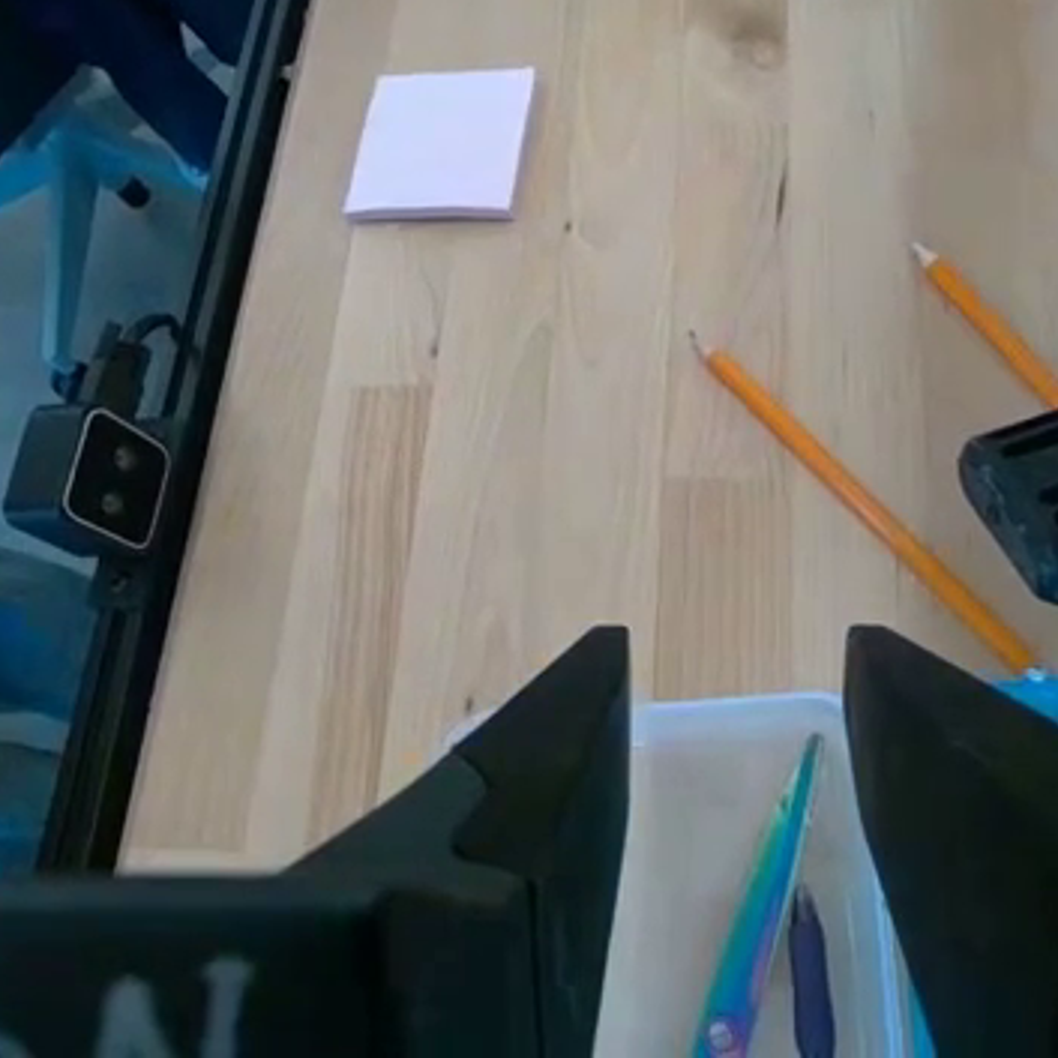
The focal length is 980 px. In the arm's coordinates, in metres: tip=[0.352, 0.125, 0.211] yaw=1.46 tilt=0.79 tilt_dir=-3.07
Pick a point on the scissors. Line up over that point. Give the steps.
Scissors: pixel (762, 897)
Going straight down, the gripper lands at: (796, 854)
Gap right in the image ≈ -0.011 m
Gap up in the image ≈ -0.012 m
Image right, in the arm's axes = (cos(yaw), sin(yaw)) = (cos(1.46), sin(1.46)) = (0.111, 0.994)
Image up, in the arm's axes = (-sin(yaw), cos(yaw)) = (-0.994, 0.111)
Move = gap right × image right + gap up × image up = -0.011 × (0.111, 0.994) + (-0.012) × (-0.994, 0.111) = (0.011, -0.012) m
Target = tip + move = (0.352, 0.125) + (0.011, -0.012) = (0.363, 0.113) m
Distance to move = √(0.011² + (-0.012)²) = 0.016 m
Lined up before moving (within 0.02 m)? 0.016 < 0.02, so yes
